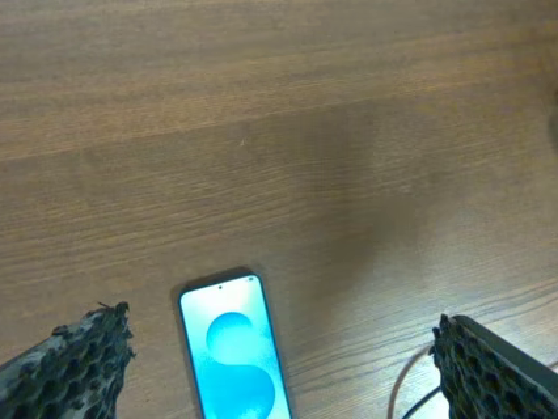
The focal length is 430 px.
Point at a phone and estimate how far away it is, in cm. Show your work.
Pixel: (232, 348)
Endpoints: (191, 363), (275, 344)
Apparent span = sqrt((275 - 191)^2 + (363 - 344)^2) = 86 px
True span ≈ 7.5 cm
Distance = focal length * true span / apparent span = 430 * 7.5 / 86 = 37.5 cm
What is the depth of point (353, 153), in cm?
44.7
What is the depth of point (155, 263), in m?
0.374
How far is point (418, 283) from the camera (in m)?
0.447
